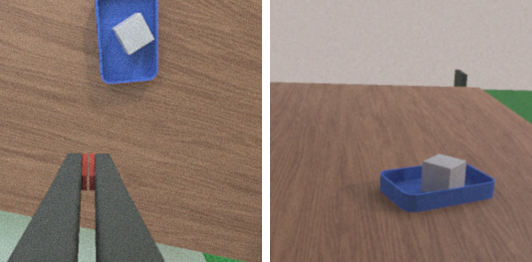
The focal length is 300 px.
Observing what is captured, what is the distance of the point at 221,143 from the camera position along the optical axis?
451mm

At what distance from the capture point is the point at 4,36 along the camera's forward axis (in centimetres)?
34.6

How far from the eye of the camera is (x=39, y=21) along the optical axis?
13.65 inches

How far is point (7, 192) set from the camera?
423 millimetres

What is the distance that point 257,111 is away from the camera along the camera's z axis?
441mm

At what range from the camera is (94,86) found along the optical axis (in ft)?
1.27

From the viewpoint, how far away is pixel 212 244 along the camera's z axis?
20.49 inches

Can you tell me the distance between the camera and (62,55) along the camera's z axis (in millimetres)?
366
